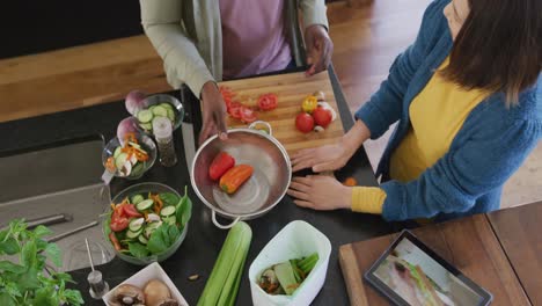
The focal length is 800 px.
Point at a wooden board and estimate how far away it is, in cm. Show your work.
Pixel: (288, 107)
Edges: (221, 82), (343, 131)
Size in pixels = sqrt((343 - 221)^2 + (131 - 82)^2) = 131 px
Actual size ≈ 35.7 cm
Depth = focal length * actual size / size in pixels = 800 * 35.7 / 131 = 218.0 cm
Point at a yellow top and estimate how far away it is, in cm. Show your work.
Pixel: (424, 135)
Edges: (365, 211), (461, 88)
Size in pixels = sqrt((461 - 365)^2 + (211 - 88)^2) = 156 px
Actual size ≈ 37.4 cm
Depth = focal length * actual size / size in pixels = 800 * 37.4 / 156 = 191.8 cm
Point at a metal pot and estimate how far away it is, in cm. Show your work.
Pixel: (255, 187)
Edges: (199, 198), (285, 151)
Size in pixels = sqrt((285 - 199)^2 + (198 - 151)^2) = 98 px
Actual size ≈ 24.7 cm
Depth = focal length * actual size / size in pixels = 800 * 24.7 / 98 = 201.6 cm
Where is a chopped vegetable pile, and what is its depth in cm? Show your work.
Pixel: (148, 223)
Edges: (109, 238), (191, 205)
Size in pixels = sqrt((191 - 109)^2 + (238 - 205)^2) = 88 px
Actual size ≈ 20.6 cm
Depth = focal length * actual size / size in pixels = 800 * 20.6 / 88 = 187.3 cm
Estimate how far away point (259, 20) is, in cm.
225.4
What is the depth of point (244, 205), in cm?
198.5
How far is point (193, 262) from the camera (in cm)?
189.9
